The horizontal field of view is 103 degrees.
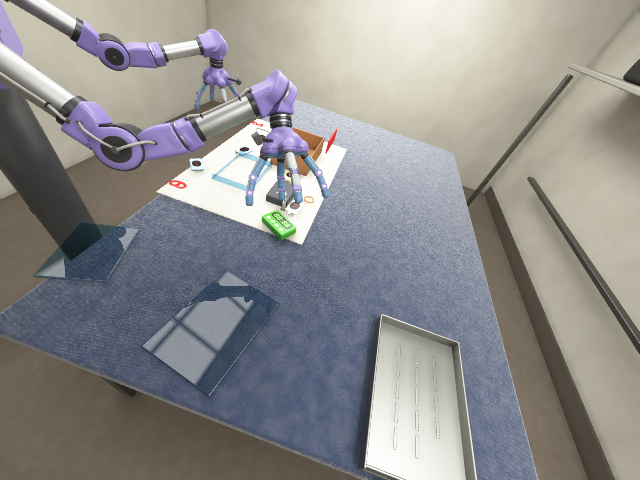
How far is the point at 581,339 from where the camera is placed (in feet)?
5.254

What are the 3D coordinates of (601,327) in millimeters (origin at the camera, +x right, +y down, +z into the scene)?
(1675, 521, 1518)

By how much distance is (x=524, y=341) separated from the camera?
1.836m

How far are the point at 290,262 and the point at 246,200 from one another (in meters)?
0.319

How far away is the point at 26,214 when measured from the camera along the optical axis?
5.462 ft

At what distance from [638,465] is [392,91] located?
325.4 cm

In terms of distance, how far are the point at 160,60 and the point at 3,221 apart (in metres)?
1.561

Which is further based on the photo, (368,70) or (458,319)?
(368,70)

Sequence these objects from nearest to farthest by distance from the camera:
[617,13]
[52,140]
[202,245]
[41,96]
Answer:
[41,96]
[202,245]
[52,140]
[617,13]

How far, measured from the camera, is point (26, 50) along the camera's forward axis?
5.162 ft

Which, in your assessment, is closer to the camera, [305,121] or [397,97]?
[305,121]

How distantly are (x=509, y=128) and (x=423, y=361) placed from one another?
3.124 meters

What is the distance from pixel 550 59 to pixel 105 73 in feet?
12.755

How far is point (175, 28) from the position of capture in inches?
99.76

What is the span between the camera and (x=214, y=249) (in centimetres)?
89.3

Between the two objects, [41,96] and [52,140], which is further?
[52,140]

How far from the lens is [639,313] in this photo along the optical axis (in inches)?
53.91

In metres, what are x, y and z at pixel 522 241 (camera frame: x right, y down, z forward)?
(1.893, 0.014, 2.385)

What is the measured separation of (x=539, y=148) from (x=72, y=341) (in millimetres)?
3666

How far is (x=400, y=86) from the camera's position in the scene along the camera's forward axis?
110.62 inches

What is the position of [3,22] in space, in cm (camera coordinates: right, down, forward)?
(-84.0, -57.8, 67.8)

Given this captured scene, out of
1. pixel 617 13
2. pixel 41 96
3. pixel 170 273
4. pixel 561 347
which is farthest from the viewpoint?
pixel 617 13

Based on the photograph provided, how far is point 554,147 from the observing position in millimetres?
2408
